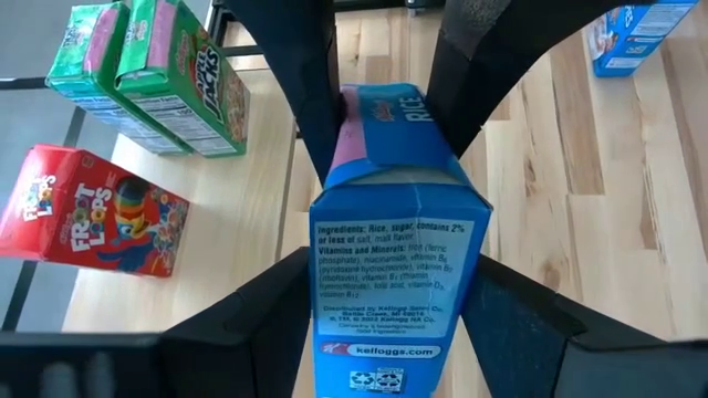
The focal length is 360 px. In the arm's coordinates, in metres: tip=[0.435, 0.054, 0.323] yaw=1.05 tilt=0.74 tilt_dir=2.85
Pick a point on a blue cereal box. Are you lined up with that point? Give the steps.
Blue cereal box: at (399, 211)
Where the gripper would land if lowered vertically: (389, 264)
Error right in the picture ≈ 0.006 m
Error up in the picture ≈ 0.006 m
Picture right, in the arm's axes = (cos(yaw), sin(yaw)) = (cos(1.05), sin(1.05)) = (0.498, 0.867)
Picture up, in the arm's axes = (-sin(yaw), cos(yaw)) = (-0.867, 0.498)
Move = error right * picture right + error up * picture up = 0.006 * (0.498, 0.867) + 0.006 * (-0.867, 0.498) = (-0.002, 0.008) m
New position = tip + move = (0.435, 0.054) + (-0.002, 0.008) = (0.433, 0.062) m
Length of the move = sqrt((-0.002)^2 + 0.008^2) = 0.008 m
Lined up (within 0.02 m)? 0.008 < 0.02, so yes
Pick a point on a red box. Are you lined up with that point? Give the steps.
Red box: at (90, 217)
Where the gripper would land if lowered vertically: (389, 264)
Error right in the picture ≈ -0.210 m
Error up in the picture ≈ 0.054 m
Picture right, in the arm's axes = (cos(yaw), sin(yaw)) = (cos(1.05), sin(1.05)) = (0.498, 0.867)
Picture up, in the arm's axes = (-sin(yaw), cos(yaw)) = (-0.867, 0.498)
Move = error right * picture right + error up * picture up = -0.210 * (0.498, 0.867) + 0.054 * (-0.867, 0.498) = (-0.151, -0.155) m
New position = tip + move = (0.435, 0.054) + (-0.151, -0.155) = (0.284, -0.101) m
Length of the move = sqrt((-0.151)^2 + (-0.155)^2) = 0.216 m
Lined up (within 0.02 m)? 0.216 >= 0.02, so no
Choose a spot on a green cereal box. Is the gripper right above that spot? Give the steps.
Green cereal box: at (180, 82)
Where the gripper would land if lowered vertically: (389, 264)
Error right in the picture ≈ -0.151 m
Error up in the picture ≈ 0.147 m
Picture right, in the arm's axes = (cos(yaw), sin(yaw)) = (cos(1.05), sin(1.05)) = (0.498, 0.867)
Picture up, in the arm's axes = (-sin(yaw), cos(yaw)) = (-0.867, 0.498)
Move = error right * picture right + error up * picture up = -0.151 * (0.498, 0.867) + 0.147 * (-0.867, 0.498) = (-0.203, -0.058) m
New position = tip + move = (0.435, 0.054) + (-0.203, -0.058) = (0.232, -0.004) m
Length of the move = sqrt((-0.203)^2 + (-0.058)^2) = 0.211 m
Lined up (within 0.02 m)? 0.211 >= 0.02, so no
